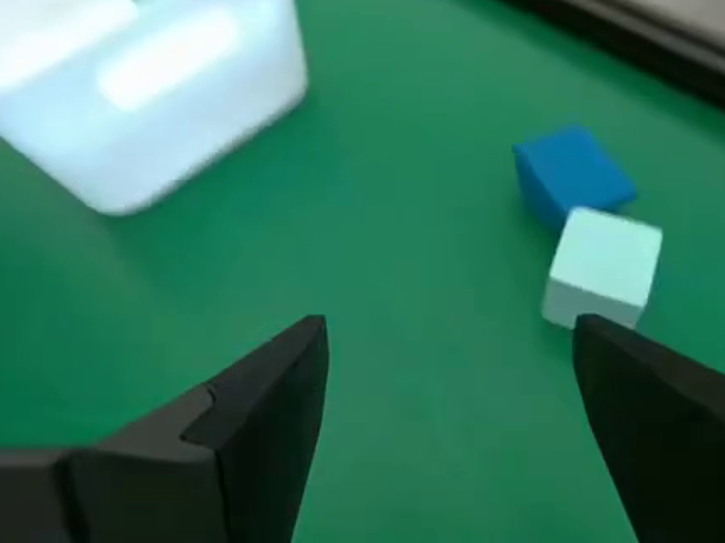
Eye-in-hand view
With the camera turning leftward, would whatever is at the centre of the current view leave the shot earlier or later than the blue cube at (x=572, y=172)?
later

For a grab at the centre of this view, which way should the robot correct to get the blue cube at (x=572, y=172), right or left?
right

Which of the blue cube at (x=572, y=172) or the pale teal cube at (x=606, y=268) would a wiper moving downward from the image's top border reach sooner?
the blue cube

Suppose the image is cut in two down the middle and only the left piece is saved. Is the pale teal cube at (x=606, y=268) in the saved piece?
no

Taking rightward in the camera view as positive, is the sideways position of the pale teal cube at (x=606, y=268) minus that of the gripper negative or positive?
positive

